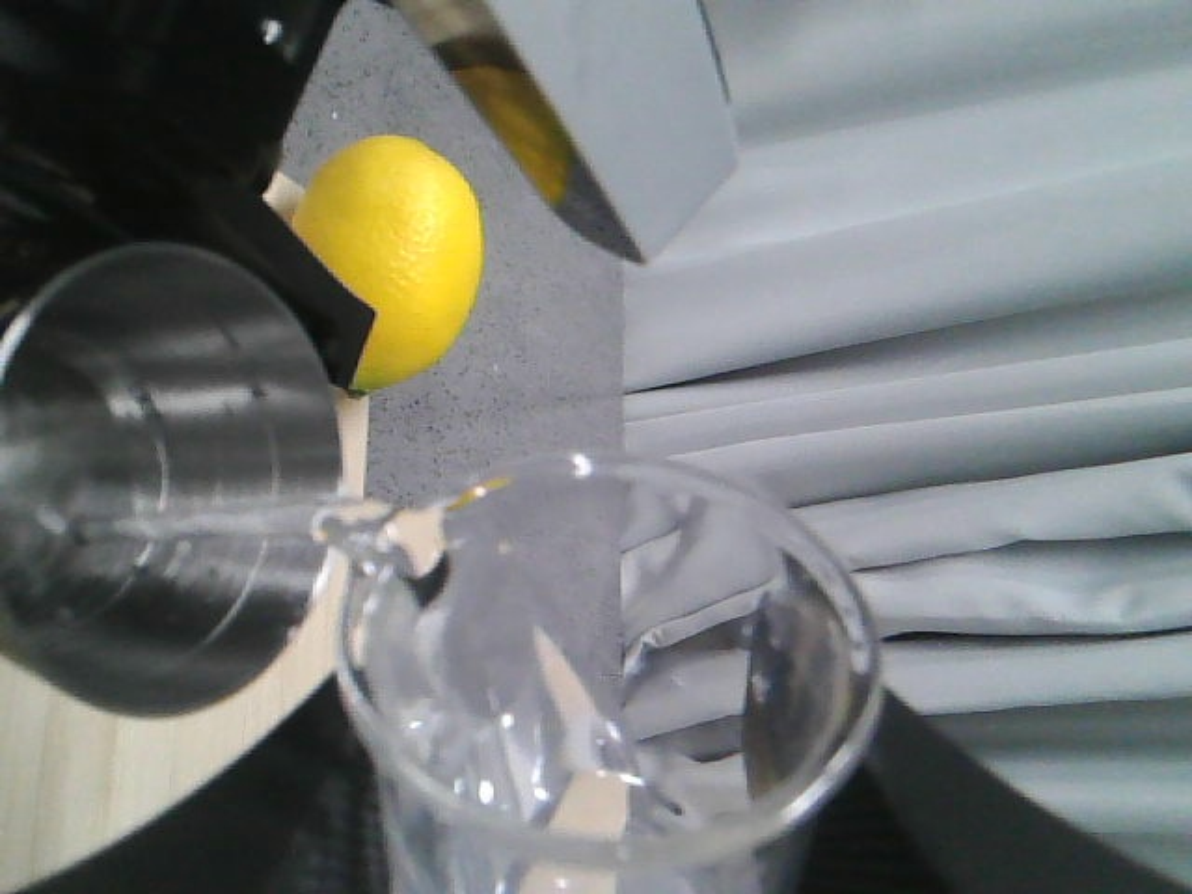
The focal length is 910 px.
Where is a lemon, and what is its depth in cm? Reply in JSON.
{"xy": [386, 213], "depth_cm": 28.2}
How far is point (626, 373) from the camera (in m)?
0.686
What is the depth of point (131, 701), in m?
0.088
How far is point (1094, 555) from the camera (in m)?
0.534
